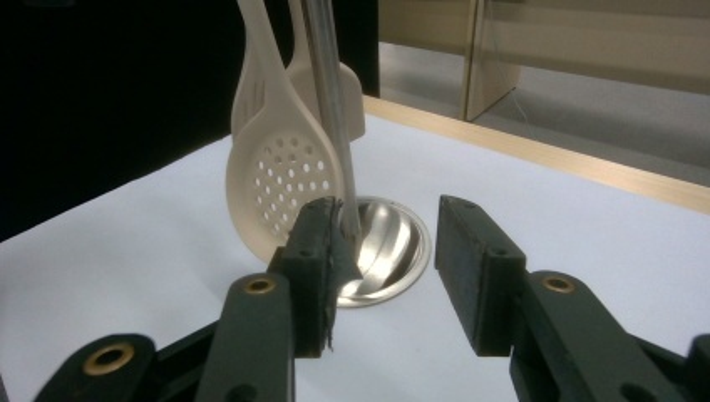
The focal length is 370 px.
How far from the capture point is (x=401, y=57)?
271.4 cm

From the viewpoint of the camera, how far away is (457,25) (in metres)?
1.66

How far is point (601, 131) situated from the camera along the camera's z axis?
1.74m

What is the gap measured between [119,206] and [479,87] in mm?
1787

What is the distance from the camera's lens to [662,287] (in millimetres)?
291

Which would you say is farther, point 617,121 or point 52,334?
point 617,121

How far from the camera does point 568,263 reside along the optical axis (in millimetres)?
317

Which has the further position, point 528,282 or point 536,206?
point 536,206

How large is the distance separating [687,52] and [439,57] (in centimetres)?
159.0

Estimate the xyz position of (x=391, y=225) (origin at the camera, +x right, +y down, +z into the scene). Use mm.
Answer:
(37, 24, 367)

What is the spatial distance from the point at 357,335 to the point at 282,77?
0.20m

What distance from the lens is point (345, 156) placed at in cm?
29.0

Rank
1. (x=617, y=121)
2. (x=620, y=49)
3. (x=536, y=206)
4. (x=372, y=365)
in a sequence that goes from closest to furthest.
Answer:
(x=372, y=365)
(x=536, y=206)
(x=620, y=49)
(x=617, y=121)

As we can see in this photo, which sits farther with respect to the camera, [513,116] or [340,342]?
[513,116]

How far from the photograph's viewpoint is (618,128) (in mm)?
1747

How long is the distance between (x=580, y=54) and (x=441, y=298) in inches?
60.45

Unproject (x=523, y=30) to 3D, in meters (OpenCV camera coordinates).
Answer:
(0.706, -0.711, 1.511)

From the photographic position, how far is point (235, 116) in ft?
0.83

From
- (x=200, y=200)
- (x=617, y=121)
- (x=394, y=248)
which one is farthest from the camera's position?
(x=617, y=121)

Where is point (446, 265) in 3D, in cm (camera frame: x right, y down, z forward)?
(2.4, 1.7, 9.7)

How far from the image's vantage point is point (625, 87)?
81.68 inches

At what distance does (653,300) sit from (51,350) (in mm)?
480

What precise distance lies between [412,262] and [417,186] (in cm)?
11.9
